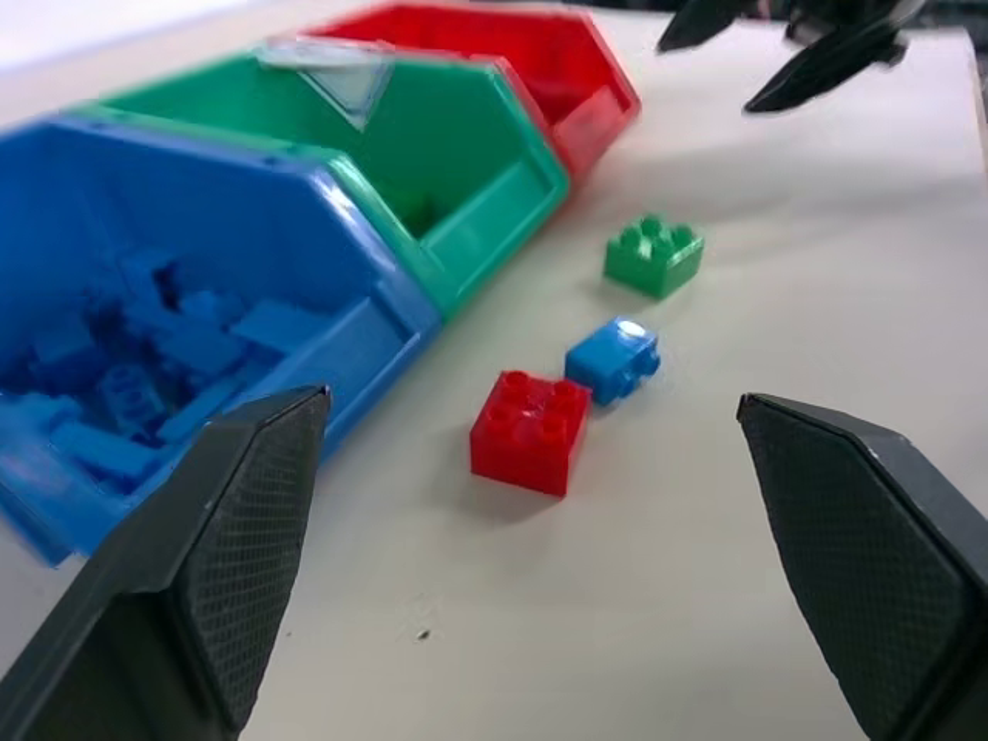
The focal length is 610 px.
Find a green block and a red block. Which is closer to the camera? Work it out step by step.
Green block: at (653, 255), depth ≈ 26.8 cm
Red block: at (527, 433), depth ≈ 18.7 cm
Compare the depths: 18.7 < 26.8
Closer: red block
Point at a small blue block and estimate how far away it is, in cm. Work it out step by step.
Location: (615, 358)
Opposite edges: (593, 333), (637, 387)
Apparent size = √((637 − 593)² + (387 − 333)²) = 70 px
Real size ≈ 2.6 cm
Depth = focal length × real size / apparent size = 610 × 2.6 / 70 = 22.7 cm
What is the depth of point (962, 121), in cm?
40.6
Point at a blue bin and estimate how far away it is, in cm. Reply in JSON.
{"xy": [187, 278], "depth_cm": 24.5}
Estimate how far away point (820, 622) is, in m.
0.077
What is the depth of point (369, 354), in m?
0.188
